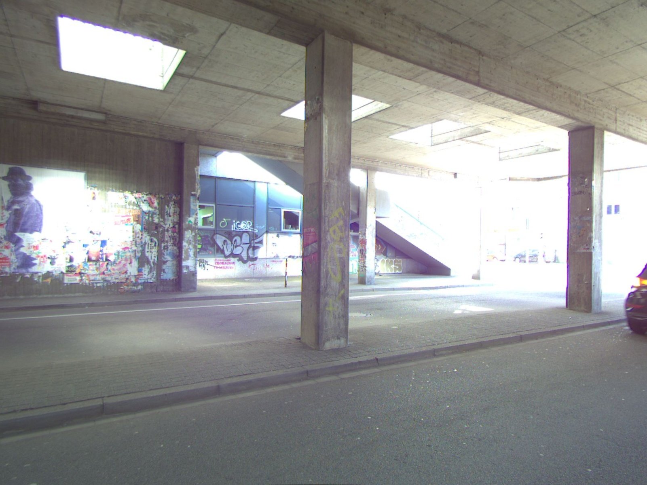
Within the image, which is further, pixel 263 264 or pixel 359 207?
pixel 263 264

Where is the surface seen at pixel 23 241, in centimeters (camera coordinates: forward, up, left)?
(1025, 2, 779)

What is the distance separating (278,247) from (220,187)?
3.61 metres

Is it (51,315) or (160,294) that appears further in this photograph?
(160,294)

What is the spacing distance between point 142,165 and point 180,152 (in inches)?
45.1

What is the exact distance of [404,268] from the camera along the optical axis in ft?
72.4

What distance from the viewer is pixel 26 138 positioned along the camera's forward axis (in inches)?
404

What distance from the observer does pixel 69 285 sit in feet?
35.4

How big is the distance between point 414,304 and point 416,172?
8823 millimetres

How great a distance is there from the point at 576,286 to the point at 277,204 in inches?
474

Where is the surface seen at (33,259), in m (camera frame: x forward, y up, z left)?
(10.36, -0.43, 7.59)

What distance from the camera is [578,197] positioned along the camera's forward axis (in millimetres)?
9151

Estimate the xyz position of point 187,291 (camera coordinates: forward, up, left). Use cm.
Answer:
(1173, -139, 401)

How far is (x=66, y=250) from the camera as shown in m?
10.8

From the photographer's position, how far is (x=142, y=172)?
11755 millimetres

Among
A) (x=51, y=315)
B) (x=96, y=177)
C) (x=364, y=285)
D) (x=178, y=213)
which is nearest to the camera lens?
(x=51, y=315)

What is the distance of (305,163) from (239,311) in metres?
4.50

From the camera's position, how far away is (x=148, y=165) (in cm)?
1187

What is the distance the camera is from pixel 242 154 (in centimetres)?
1549

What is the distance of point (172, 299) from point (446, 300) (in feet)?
25.0

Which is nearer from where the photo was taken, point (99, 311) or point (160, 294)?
point (99, 311)

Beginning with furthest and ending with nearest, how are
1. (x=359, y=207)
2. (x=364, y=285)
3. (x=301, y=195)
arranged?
(x=359, y=207), (x=364, y=285), (x=301, y=195)

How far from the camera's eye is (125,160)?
37.8 feet
